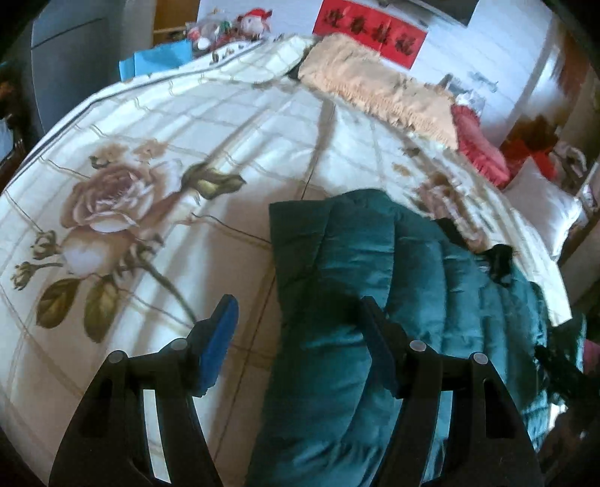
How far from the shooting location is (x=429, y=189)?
0.339m

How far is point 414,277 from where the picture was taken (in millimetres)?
149

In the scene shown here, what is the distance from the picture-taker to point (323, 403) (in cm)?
10.0

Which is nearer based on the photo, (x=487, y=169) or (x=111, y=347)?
(x=111, y=347)

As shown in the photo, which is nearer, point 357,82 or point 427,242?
point 427,242

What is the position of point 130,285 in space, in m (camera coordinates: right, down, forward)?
(-0.133, 0.032, 0.148)

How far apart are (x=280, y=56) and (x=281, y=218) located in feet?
2.511

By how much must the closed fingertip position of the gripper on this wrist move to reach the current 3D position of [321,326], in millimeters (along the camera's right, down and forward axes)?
(14, 10, -8)

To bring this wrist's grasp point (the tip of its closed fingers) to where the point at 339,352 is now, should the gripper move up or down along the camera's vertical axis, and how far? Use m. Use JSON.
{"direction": "down", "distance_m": 0.024}

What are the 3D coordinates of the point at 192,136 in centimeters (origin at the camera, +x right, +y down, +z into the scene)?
(-14.8, -15.5, 28.0)

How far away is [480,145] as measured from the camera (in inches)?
25.05

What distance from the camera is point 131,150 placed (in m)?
0.239

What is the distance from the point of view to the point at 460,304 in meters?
0.143

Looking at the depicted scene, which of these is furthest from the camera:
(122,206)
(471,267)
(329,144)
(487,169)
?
(487,169)

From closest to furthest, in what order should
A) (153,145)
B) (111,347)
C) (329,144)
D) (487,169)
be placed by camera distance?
(111,347) < (153,145) < (329,144) < (487,169)

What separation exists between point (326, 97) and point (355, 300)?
0.547 metres

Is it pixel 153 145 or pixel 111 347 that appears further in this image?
pixel 153 145

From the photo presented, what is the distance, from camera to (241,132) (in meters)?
0.304

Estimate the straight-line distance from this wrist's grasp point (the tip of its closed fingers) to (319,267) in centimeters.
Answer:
2.8

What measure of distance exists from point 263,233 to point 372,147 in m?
0.284

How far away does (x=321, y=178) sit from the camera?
0.900ft

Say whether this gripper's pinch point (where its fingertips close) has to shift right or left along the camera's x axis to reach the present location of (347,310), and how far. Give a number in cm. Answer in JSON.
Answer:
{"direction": "right", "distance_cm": 2.9}

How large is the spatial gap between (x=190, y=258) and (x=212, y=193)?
78 mm

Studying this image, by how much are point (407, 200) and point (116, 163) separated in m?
0.404

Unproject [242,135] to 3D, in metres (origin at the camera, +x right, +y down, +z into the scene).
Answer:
(-0.078, -0.157, 0.299)

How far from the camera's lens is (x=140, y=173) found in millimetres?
220

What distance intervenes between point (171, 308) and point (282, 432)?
0.114 m
